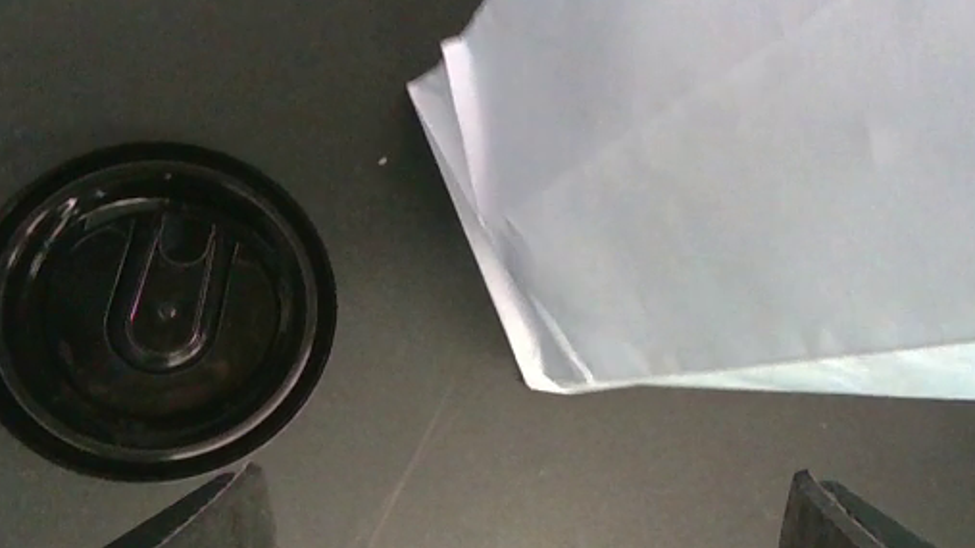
Relative to the gripper, is the black lid @ (149, 298) on the left? Reply YES or NO.
Answer:
YES
Is the gripper going to be short of the black lid @ (149, 298) even after moving 30 cm in the direction it points? Reply YES or NO.
Answer:
NO
